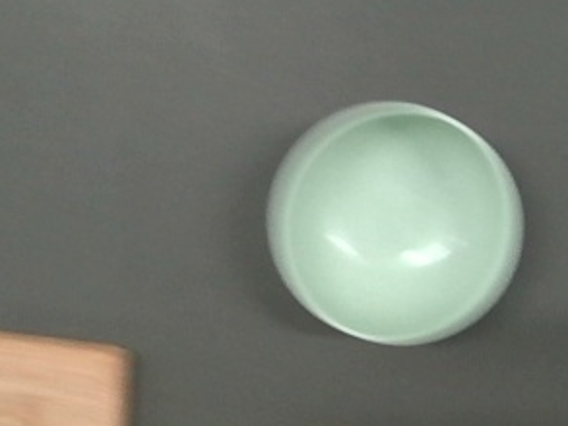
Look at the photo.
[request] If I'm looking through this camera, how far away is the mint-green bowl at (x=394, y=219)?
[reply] Somewhere near 467 mm.
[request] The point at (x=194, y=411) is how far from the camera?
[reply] That's 501 mm.
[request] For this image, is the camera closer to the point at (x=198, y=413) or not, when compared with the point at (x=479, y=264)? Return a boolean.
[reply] false
